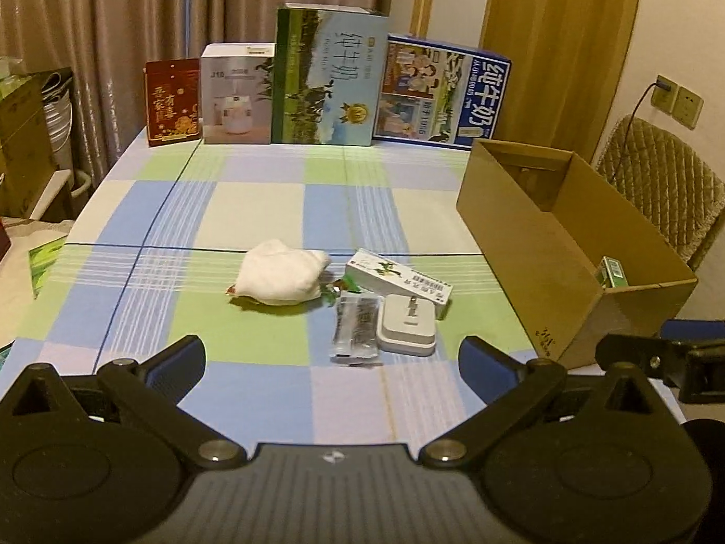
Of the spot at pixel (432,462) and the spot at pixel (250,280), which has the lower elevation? the spot at pixel (250,280)
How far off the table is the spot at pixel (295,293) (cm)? 3.0 cm
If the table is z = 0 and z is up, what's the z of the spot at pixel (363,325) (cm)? 2.3 cm
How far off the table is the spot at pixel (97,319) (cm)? 0.0 cm
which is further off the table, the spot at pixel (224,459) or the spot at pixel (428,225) the spot at pixel (224,459)
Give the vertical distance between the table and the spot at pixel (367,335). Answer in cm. 2.2 cm
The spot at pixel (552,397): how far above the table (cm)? 25.4 cm
